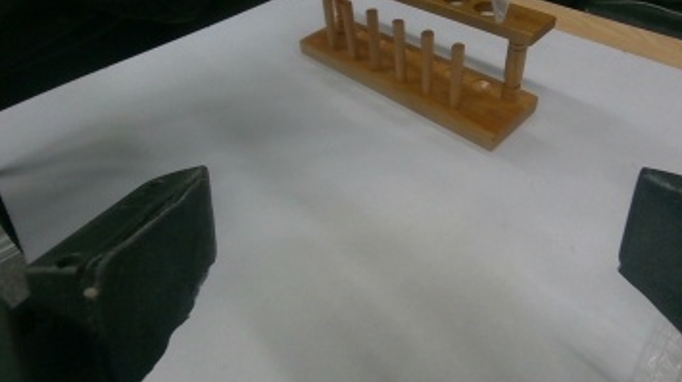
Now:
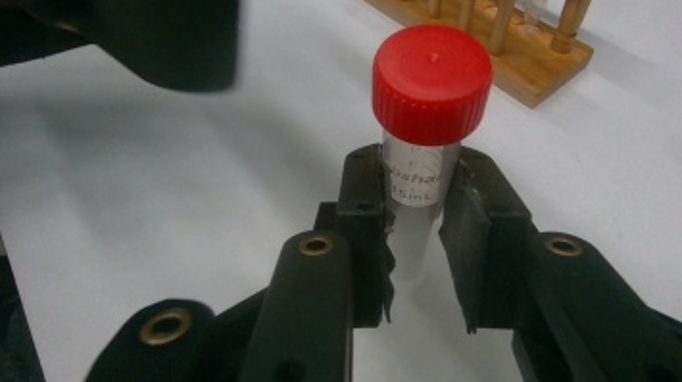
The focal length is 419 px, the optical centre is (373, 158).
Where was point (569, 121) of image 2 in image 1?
[522, 159]
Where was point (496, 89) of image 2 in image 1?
[459, 137]
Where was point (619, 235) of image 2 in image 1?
[570, 249]
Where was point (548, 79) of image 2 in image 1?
[501, 125]
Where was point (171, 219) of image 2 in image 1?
hidden
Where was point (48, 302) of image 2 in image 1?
hidden
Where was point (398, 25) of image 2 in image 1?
[373, 92]
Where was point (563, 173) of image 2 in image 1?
[520, 202]
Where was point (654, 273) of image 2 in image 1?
[601, 278]
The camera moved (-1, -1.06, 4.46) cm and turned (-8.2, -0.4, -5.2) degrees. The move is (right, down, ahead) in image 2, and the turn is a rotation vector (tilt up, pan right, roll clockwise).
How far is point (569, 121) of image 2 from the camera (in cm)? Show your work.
Match in image 1: (522, 159)
Lens distortion: small
Without the rotation = (522, 159) rotated by (8.2, 0.4, 5.2) degrees = (528, 113)
Disparity in x = 528 - 569 = -41 px
Pixels from centre = 528 - 373 = 155 px
Depth = (focal length · move right - pixels from centre · move ahead) / disparity = (419 · (-1) - 155 · 4.46) / (-41) = (-419 - 691.3) / (-41) = -1110.3 / (-41) = 27.1 cm
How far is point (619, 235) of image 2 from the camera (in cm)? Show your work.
Match in image 1: (570, 249)
Lens distortion: small
Without the rotation = (570, 249) rotated by (8.2, 0.4, 5.2) degrees = (563, 205)
Disparity in x = 563 - 619 = -56 px
Pixels from centre = 563 - 373 = 190 px
Depth = (focal length · move right - pixels from centre · move ahead) / disparity = (419 · (-1) - 190 · 4.46) / (-56) = (-419 - 847.4) / (-56) = -1266.4 / (-56) = 22.6 cm
